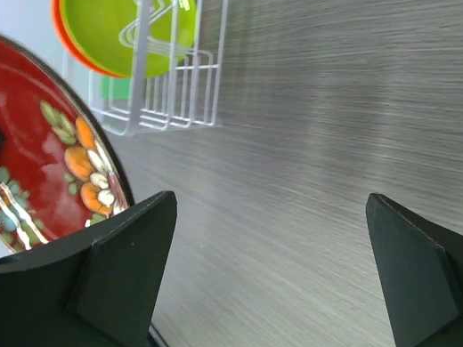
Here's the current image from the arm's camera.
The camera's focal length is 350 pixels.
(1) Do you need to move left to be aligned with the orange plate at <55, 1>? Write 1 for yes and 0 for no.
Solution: 1
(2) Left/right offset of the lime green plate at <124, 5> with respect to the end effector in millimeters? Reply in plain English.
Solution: Roughly 178 millimeters to the left for the lime green plate at <124, 5>.
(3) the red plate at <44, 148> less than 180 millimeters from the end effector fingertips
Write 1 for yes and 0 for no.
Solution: 1
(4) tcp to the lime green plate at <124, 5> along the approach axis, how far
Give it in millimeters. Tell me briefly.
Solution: About 315 millimeters, forward only.
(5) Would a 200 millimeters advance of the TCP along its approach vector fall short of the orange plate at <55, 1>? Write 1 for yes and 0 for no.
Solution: 1
